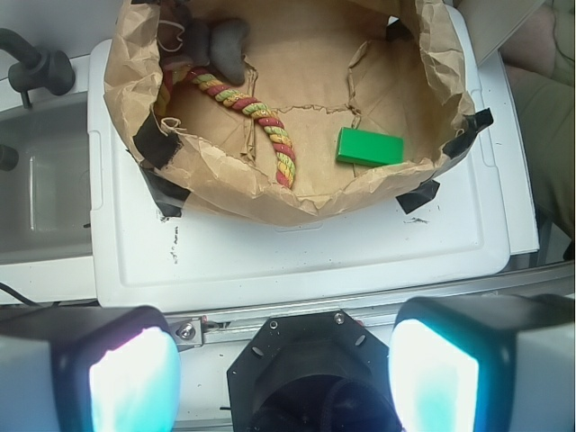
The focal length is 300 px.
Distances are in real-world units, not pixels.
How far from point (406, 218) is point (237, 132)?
0.611ft

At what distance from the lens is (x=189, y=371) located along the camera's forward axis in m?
0.281

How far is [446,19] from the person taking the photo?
7.50 inches

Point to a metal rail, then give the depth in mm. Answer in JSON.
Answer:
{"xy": [378, 301], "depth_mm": 281}

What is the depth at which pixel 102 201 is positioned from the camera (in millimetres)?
297

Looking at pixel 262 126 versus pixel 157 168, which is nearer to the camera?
pixel 157 168

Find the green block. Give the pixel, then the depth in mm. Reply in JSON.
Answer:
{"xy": [370, 147], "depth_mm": 279}

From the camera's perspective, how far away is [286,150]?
0.278 meters

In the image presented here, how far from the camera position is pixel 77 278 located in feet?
0.966

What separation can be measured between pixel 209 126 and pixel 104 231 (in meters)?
0.149

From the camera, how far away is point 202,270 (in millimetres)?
289

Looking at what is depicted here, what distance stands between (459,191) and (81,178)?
1.277 ft

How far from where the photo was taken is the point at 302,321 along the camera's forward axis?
10.40 inches

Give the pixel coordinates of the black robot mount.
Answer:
[306,360]

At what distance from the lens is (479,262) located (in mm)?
278

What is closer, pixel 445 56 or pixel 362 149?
pixel 445 56

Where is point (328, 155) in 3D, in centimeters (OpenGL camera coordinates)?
(5.4, 6.5, -29.6)

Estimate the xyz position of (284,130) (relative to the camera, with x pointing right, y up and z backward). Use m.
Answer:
(0.011, 0.091, -0.298)

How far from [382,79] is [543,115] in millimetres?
293

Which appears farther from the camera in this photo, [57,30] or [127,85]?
[57,30]
